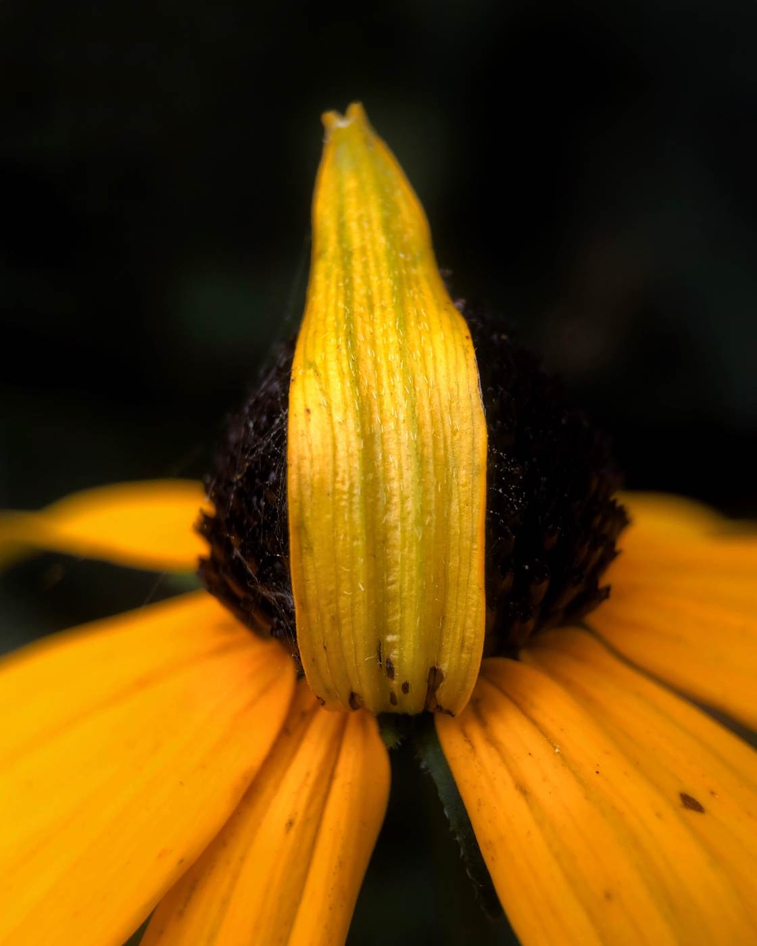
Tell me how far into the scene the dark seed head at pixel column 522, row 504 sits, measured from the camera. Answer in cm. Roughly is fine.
6 cm
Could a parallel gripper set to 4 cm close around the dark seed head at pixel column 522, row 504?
yes
